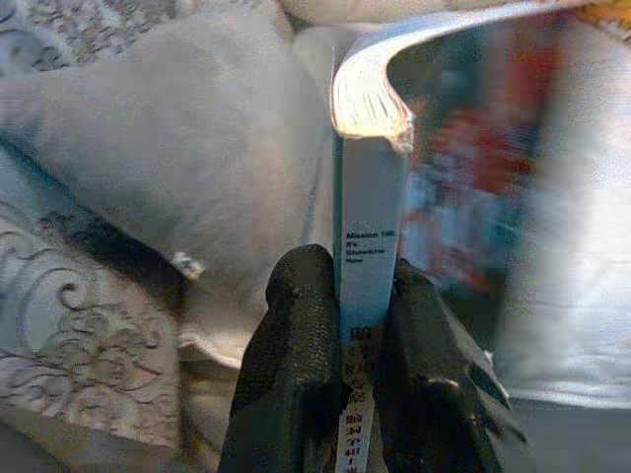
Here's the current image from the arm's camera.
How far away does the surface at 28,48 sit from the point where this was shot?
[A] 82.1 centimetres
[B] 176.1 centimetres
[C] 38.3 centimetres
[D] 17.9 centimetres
[C]
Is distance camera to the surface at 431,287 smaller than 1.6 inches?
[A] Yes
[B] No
[B]
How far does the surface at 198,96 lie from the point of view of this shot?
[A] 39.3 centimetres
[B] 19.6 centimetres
[A]
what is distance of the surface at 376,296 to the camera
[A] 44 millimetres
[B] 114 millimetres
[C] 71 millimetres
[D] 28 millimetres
[C]
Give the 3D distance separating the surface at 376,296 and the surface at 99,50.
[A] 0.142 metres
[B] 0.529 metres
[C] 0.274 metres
[B]
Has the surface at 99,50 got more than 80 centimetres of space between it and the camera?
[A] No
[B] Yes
[A]
